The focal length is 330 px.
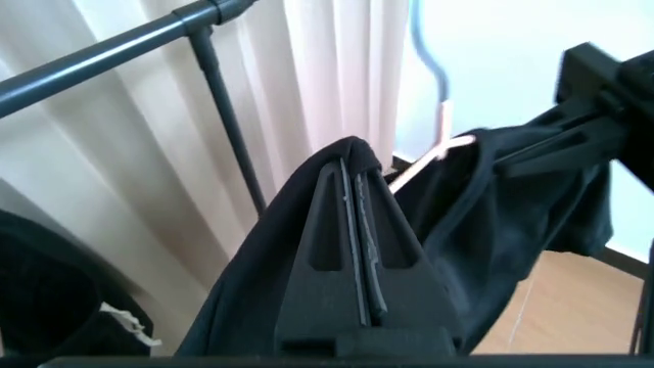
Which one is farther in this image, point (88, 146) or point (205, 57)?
point (88, 146)

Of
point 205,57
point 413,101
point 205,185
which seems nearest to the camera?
point 205,57

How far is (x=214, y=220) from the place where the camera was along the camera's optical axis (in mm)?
840

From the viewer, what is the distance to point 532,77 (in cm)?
114.8

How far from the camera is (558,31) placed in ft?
3.312

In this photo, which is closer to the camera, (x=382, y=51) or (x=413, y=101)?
(x=382, y=51)

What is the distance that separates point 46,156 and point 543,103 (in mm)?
1410

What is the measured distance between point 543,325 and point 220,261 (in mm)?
1181

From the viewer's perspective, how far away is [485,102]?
4.351ft

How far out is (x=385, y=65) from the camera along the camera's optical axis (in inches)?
42.52

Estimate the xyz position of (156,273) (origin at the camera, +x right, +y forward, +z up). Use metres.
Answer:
(-0.389, 0.774, -0.211)

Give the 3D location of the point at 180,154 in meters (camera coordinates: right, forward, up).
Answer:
(-0.294, 0.684, 0.059)

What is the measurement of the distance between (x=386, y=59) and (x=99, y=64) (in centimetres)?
92.2

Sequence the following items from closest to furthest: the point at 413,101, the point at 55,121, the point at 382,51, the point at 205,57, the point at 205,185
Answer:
1. the point at 205,57
2. the point at 55,121
3. the point at 205,185
4. the point at 382,51
5. the point at 413,101

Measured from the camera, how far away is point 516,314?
1.253 meters

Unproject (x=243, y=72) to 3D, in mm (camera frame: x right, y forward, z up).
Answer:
(-172, 723, 243)

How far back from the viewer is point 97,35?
0.506 metres

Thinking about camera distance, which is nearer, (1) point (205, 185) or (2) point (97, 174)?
(2) point (97, 174)

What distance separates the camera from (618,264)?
1.291 meters

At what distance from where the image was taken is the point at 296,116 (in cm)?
88.4

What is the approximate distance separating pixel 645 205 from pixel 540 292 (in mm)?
466

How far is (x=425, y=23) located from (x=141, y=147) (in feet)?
3.512

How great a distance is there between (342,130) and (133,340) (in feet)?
2.594
